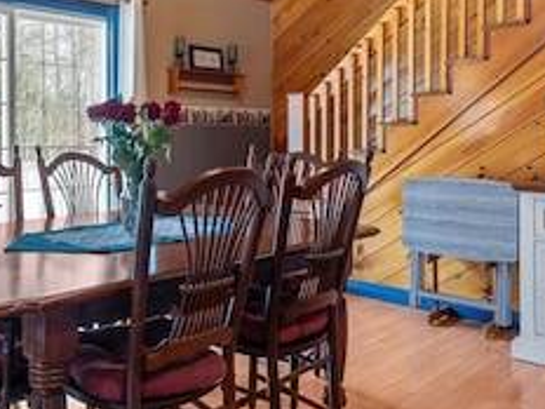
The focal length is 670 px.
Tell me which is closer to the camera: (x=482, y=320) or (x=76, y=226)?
(x=76, y=226)

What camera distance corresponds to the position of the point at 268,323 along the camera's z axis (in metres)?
2.29

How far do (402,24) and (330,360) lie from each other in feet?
9.10

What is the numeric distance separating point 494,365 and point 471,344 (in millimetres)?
312

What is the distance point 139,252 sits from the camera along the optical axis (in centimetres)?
166

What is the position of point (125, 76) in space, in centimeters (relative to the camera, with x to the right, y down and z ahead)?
(-110, -96, 486)

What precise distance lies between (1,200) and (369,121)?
8.37 feet

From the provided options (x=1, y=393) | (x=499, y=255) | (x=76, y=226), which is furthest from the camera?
(x=499, y=255)

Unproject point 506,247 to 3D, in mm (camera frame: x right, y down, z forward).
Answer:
(1197, 209, 4047)

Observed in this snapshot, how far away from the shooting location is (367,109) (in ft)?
15.7

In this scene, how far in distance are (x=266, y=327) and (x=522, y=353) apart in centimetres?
198

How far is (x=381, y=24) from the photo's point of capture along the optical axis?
4.62 meters

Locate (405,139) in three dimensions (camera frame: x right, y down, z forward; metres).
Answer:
(0.80, -0.43, 4.62)

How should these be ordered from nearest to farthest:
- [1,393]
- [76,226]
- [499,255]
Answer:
1. [1,393]
2. [76,226]
3. [499,255]

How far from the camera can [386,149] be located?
471 cm

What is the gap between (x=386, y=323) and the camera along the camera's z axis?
14.2ft

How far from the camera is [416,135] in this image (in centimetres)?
457

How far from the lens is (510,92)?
13.9 feet

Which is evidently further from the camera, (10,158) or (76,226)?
(10,158)

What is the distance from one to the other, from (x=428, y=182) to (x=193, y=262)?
2.71m

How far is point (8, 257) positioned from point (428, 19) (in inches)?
134

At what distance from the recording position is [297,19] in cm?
620
